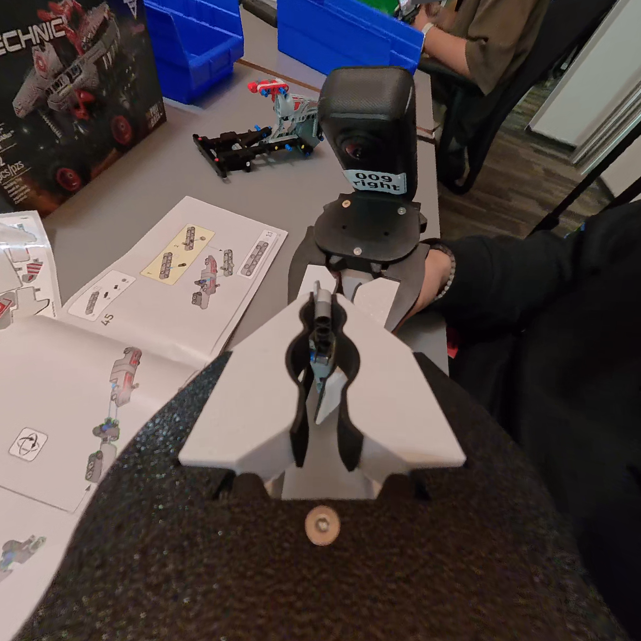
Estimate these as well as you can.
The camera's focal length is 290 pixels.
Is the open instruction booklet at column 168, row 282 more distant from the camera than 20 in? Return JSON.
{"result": false}
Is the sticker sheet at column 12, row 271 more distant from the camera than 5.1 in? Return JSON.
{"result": true}
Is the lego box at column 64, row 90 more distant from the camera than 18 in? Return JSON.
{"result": false}
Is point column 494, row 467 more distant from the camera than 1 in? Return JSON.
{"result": true}
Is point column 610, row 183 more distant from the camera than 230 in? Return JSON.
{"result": false}
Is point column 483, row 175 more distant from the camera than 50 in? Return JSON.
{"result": true}
